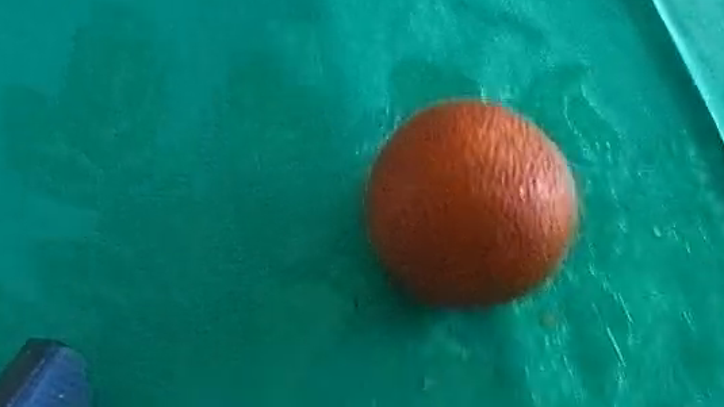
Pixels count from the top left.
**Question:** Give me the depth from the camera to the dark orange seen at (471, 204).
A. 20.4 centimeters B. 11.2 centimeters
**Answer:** B.

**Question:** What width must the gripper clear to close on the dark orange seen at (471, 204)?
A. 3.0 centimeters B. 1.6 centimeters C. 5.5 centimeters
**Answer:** A.

